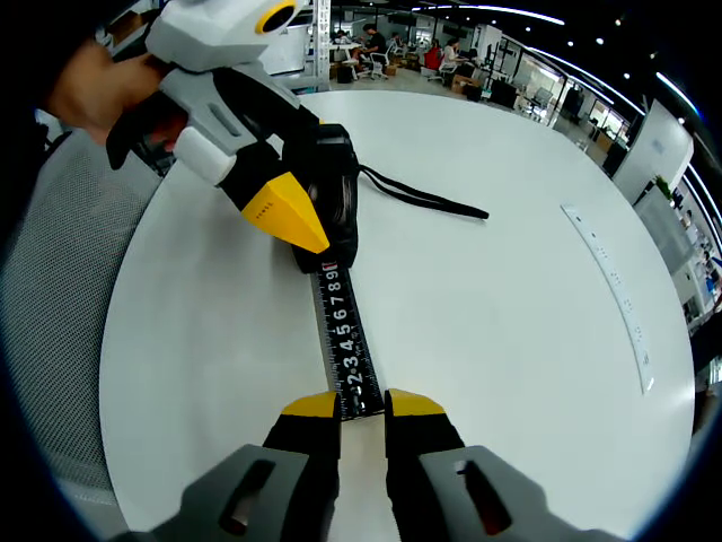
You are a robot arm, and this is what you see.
Which is the more distant of the spot at pixel (472, 213) and the spot at pixel (255, 321)?
Answer: The spot at pixel (472, 213).
Which is the more distant of the spot at pixel (298, 337) and the spot at pixel (460, 268)?
Answer: The spot at pixel (460, 268).
Which is the more distant of the spot at pixel (496, 304) and the spot at pixel (439, 233)?
Answer: The spot at pixel (439, 233).
Checking: how far is the spot at pixel (493, 260) from my camera right now? Roughly is fine.
Answer: 18 centimeters.
How much distance lies between the spot at pixel (460, 268) and the spot at pixel (439, 233), point to point? Roughly is fine.
Answer: 4 centimeters.
